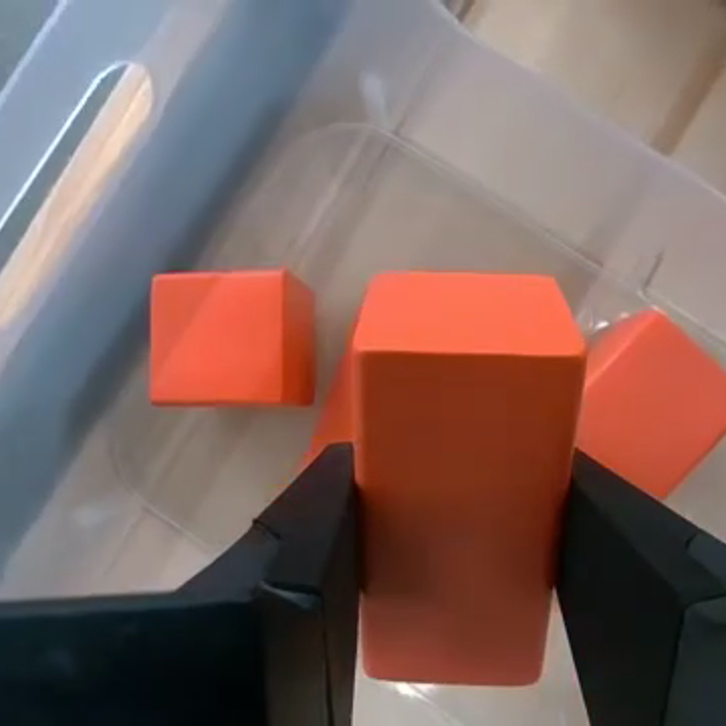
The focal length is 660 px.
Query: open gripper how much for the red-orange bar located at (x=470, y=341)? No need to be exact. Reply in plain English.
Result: I'd say 3cm.
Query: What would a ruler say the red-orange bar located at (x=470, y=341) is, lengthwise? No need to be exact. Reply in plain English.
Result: Somewhere around 6cm.
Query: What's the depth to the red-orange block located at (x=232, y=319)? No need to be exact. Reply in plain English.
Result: Estimated at 14cm.
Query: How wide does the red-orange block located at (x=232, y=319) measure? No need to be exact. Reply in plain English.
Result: Roughly 4cm.
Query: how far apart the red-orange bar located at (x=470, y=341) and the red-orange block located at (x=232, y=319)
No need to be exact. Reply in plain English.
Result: The distance is about 7cm.
